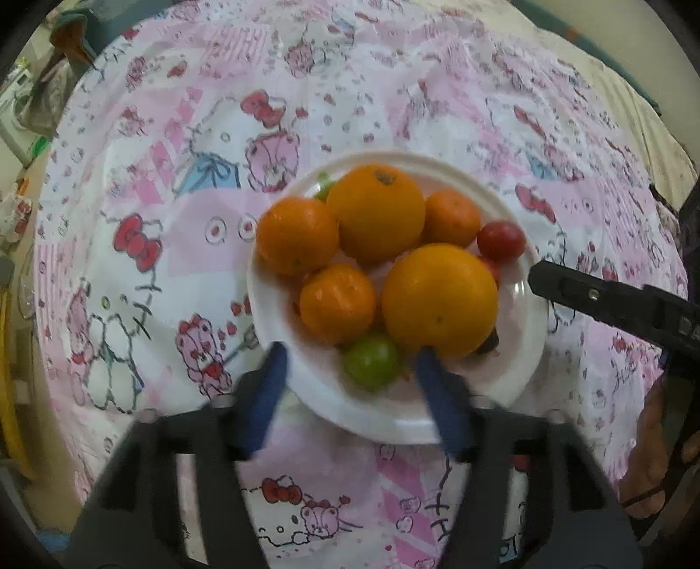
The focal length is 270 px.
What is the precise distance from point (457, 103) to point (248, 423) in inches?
13.43

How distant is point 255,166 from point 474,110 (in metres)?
0.25

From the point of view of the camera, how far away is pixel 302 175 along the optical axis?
166mm

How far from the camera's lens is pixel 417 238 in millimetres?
158

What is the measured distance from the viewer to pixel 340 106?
20.2cm

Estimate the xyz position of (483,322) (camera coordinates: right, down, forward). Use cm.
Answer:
(6.5, 2.1, 12.1)

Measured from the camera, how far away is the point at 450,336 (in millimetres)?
121

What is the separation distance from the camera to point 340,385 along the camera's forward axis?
13.5 centimetres

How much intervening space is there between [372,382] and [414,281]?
2.25 inches

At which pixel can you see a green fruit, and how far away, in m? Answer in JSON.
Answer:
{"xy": [371, 359], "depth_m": 0.133}

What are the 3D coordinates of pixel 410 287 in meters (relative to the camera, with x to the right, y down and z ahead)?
(0.028, 0.003, 0.126)

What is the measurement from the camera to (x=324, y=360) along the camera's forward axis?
0.470 ft

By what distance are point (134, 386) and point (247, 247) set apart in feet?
0.37

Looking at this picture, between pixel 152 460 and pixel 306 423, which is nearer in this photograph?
pixel 152 460

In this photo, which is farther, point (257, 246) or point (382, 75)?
point (382, 75)

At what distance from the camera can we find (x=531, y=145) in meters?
0.23

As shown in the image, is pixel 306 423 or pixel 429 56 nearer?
pixel 306 423

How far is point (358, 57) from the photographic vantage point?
240 mm

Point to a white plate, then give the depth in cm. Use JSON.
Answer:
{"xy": [394, 432], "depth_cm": 11.7}
